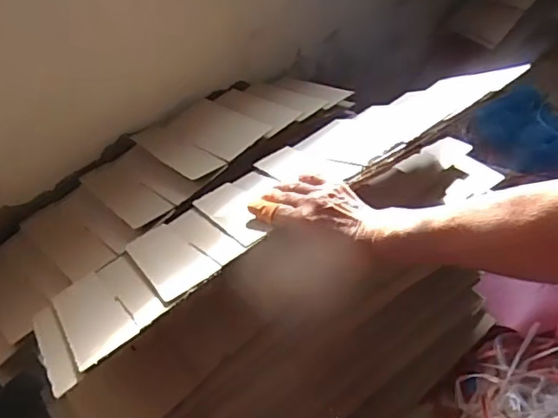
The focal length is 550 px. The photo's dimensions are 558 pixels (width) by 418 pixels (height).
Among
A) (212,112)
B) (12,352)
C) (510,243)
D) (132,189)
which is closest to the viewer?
(510,243)

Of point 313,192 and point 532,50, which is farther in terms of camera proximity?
point 532,50

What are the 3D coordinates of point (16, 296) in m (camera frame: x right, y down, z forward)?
(-0.314, 0.105, 0.658)

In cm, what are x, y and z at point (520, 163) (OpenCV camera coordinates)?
(46.9, -8.8, 107.1)

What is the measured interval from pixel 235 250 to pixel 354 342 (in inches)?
11.18

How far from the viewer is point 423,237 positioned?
0.479 meters

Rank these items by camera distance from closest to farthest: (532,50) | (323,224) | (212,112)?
(323,224) → (212,112) → (532,50)

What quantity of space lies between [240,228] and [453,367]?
50.3 centimetres

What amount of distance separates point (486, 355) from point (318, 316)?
0.367 metres

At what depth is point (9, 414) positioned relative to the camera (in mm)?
792

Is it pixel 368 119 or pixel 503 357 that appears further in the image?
pixel 503 357

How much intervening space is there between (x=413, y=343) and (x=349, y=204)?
1.262ft

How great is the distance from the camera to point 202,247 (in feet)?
1.907

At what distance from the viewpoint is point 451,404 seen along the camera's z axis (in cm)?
84.8

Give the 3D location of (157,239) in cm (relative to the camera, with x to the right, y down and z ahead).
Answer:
(-14.2, 3.6, 64.1)

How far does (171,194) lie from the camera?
723mm

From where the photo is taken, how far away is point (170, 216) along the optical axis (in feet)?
2.256

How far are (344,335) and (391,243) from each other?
257 millimetres

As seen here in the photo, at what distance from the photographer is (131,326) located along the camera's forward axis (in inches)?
20.20

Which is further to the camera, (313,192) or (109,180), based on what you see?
(109,180)

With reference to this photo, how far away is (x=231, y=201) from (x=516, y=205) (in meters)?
0.326

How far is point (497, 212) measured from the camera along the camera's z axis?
43.5 centimetres

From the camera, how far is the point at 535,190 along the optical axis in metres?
0.423
